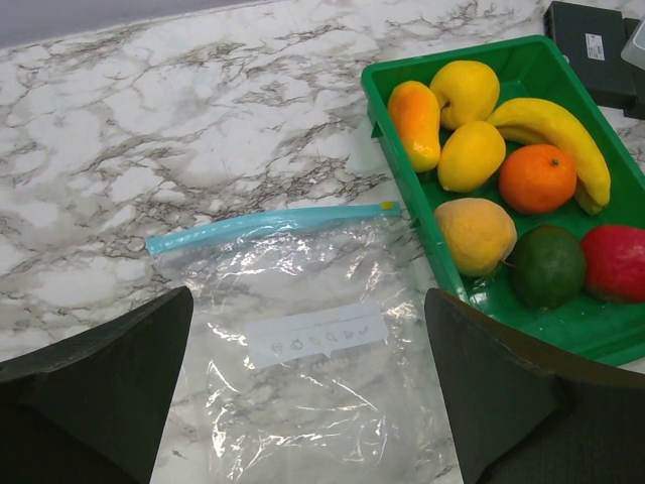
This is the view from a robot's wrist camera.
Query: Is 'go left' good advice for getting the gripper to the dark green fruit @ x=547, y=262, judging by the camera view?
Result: no
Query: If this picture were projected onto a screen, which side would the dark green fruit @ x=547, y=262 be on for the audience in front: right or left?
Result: right
